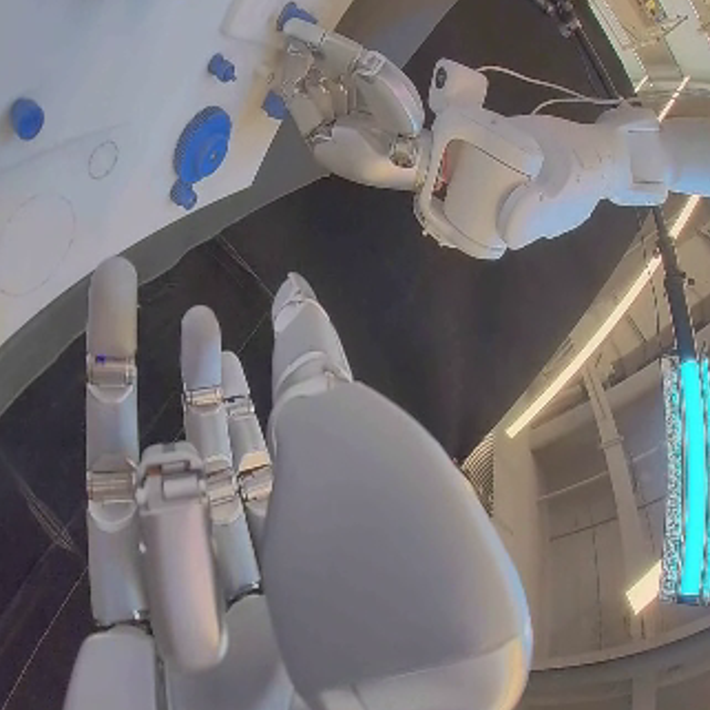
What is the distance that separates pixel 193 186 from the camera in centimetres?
26.5

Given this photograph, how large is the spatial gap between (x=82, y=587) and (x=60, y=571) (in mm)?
60

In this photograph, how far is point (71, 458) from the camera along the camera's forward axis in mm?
457

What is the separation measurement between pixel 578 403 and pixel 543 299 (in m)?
2.57

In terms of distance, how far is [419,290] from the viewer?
3.453 ft

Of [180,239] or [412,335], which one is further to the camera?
[412,335]

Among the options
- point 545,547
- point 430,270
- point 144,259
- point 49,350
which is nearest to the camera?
point 49,350

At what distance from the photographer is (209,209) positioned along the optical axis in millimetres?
329

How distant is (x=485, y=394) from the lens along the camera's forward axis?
1.21 metres

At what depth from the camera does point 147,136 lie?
163 mm

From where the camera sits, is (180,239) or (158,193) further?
(180,239)

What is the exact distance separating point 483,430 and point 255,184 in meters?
1.22

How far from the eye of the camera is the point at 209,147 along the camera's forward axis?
214mm

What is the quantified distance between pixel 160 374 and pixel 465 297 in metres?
1.01

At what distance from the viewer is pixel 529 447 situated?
2.77 meters

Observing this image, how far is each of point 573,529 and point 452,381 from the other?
7.531 feet

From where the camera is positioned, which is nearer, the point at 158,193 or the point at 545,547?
the point at 158,193

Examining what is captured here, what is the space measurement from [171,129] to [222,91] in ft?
0.17

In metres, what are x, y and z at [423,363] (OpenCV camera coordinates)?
(0.264, 0.024, 1.146)

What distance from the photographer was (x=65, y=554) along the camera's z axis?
385mm

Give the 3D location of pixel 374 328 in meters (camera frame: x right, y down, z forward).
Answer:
(0.072, -0.077, 1.090)

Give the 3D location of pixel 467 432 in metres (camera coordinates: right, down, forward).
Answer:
(0.506, 0.263, 1.270)

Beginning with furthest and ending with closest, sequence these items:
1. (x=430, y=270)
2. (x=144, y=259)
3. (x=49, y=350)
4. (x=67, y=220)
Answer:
(x=430, y=270), (x=144, y=259), (x=49, y=350), (x=67, y=220)
